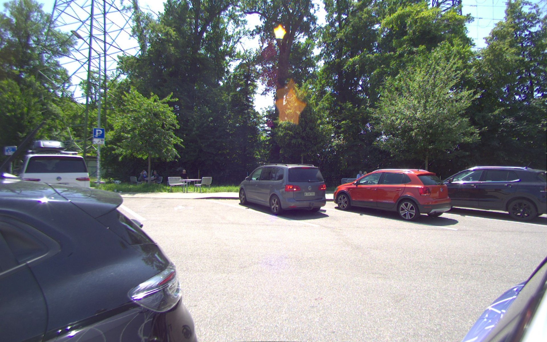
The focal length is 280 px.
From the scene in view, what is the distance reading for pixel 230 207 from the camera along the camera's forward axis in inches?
415

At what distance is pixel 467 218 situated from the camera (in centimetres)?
864

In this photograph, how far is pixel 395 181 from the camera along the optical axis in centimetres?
875

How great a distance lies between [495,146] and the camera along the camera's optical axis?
20.5 meters

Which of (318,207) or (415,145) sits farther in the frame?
(415,145)

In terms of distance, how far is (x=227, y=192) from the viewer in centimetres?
1503

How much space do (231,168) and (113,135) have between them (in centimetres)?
1342

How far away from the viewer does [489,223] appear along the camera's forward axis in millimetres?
7700

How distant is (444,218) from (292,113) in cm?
1200

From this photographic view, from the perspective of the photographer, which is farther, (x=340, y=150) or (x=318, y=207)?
(x=340, y=150)

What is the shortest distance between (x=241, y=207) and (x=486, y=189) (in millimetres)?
8246

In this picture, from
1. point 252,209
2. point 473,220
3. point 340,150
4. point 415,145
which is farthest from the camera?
point 340,150

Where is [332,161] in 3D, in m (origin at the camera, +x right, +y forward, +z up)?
(5.70, 25.76, 0.53)

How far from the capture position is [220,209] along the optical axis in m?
9.97

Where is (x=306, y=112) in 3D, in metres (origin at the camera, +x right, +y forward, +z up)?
(2.37, 18.30, 3.43)

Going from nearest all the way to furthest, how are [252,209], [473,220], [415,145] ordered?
[473,220]
[252,209]
[415,145]

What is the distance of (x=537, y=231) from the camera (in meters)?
6.75

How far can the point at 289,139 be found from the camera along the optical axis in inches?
711

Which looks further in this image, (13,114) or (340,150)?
(13,114)

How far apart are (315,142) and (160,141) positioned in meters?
10.2

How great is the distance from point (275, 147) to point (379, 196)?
1713 cm

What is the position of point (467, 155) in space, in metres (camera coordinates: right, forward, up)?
(13.96, 19.98, 0.81)

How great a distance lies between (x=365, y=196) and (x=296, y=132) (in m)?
9.05
